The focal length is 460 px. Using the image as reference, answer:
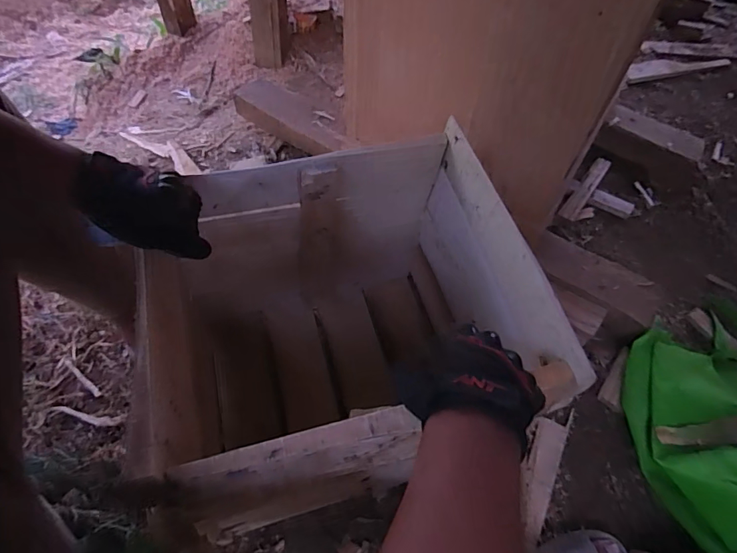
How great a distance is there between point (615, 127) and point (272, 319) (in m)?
0.978

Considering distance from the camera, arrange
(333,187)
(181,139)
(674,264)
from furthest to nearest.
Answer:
1. (181,139)
2. (674,264)
3. (333,187)

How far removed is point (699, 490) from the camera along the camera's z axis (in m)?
0.670

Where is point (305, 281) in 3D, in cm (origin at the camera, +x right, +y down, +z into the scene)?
(-11.4, 0.9, 82.9)

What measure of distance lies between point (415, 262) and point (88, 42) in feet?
7.069

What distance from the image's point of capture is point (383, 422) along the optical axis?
1.377ft

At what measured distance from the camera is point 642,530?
2.382 ft

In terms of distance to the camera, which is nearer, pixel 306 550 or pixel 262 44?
pixel 306 550

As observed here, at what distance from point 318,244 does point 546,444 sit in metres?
0.521

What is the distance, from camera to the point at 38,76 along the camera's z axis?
6.170ft

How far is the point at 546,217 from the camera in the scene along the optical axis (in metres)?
0.884

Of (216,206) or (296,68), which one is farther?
(296,68)

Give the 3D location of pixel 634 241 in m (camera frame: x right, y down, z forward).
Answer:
(0.611, -0.080, 1.054)

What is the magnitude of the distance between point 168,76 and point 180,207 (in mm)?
1307

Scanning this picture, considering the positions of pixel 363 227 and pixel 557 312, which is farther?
pixel 363 227

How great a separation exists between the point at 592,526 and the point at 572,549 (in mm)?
78

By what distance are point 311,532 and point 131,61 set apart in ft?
5.219

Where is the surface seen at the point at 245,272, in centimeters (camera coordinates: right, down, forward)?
(-20.7, -0.7, 77.5)

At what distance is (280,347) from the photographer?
33.20 inches

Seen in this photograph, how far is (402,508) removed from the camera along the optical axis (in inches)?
10.12

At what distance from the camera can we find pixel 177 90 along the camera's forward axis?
1.520m

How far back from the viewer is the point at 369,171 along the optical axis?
0.634 meters

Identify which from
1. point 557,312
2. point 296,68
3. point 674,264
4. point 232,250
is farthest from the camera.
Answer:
point 296,68
